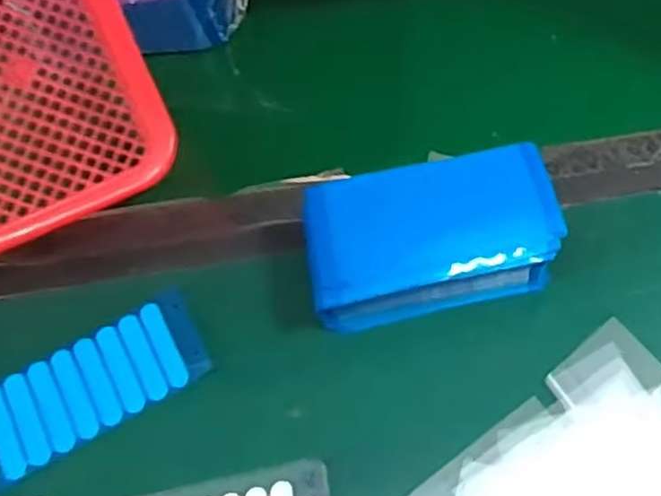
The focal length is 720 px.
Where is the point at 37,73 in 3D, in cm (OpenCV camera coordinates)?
(-16.0, -10.0, 44.8)

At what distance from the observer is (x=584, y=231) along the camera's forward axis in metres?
0.394

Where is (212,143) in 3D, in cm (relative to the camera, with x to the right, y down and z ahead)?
(-7.6, -7.2, 52.1)

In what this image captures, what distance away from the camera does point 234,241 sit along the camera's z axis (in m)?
0.422

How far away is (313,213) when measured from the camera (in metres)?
0.366

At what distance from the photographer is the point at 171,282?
0.424 metres

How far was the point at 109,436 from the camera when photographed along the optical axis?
1.282 ft

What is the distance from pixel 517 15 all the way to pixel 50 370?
0.418m

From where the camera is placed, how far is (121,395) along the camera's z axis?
0.395 metres

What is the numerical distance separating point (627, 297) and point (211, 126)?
0.985 feet

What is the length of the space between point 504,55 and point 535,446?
335 millimetres

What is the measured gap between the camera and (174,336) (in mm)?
404

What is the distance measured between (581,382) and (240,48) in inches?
12.39

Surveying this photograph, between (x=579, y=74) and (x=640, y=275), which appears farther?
(x=579, y=74)

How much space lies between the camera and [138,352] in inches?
15.85

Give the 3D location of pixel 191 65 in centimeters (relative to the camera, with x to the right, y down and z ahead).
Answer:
(-8.5, -11.9, 48.9)

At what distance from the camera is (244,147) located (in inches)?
20.95

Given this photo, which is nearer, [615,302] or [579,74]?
[615,302]

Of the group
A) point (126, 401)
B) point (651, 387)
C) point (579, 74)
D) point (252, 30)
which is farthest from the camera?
point (579, 74)

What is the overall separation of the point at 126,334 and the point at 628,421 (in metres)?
0.263

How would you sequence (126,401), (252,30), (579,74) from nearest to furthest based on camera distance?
1. (126,401)
2. (252,30)
3. (579,74)

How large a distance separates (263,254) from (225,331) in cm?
4.6

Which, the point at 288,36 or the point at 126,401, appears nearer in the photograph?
the point at 126,401
